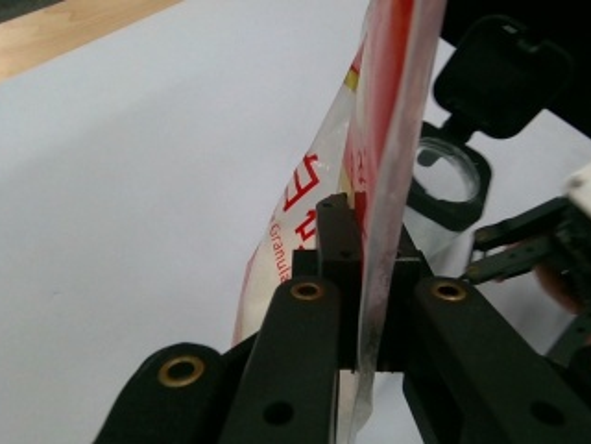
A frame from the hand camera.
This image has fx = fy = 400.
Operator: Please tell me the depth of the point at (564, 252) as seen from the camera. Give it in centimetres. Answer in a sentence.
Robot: The point at (564, 252) appears at a camera distance of 21.4 centimetres.
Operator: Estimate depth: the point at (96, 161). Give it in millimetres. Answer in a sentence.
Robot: The z-distance from the camera to the point at (96, 161) is 305 millimetres.
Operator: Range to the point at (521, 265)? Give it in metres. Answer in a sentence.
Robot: The depth of the point at (521, 265) is 0.229 metres.
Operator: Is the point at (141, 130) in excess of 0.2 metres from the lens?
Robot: Yes
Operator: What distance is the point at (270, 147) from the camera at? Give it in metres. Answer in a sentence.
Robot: The distance between the lens and the point at (270, 147) is 0.356 metres.
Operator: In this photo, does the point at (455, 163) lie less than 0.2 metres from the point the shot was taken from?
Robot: No
